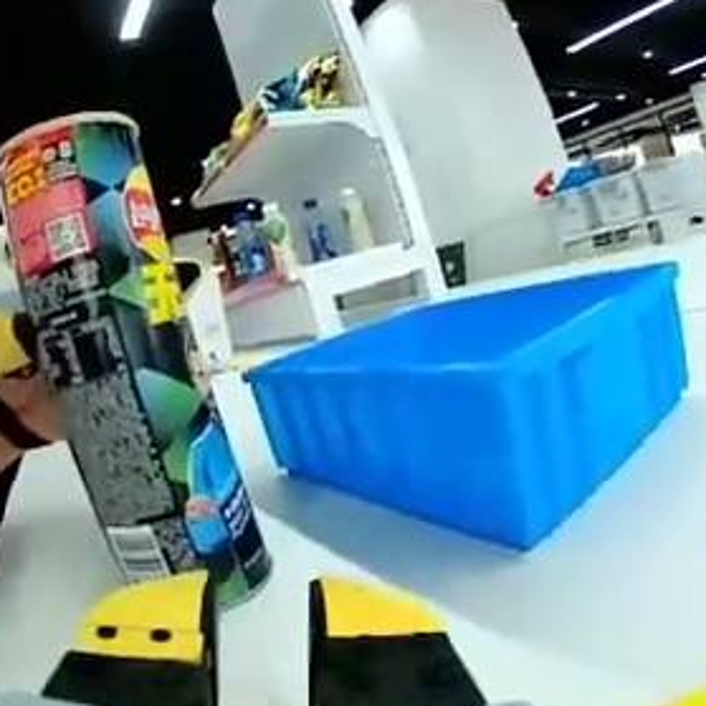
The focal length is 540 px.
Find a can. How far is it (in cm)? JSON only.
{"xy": [92, 261], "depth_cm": 18.4}
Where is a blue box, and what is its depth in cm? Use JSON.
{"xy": [482, 413], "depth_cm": 16.6}
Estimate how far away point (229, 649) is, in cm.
16.5
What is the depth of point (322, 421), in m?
0.271
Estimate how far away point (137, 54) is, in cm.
338.2
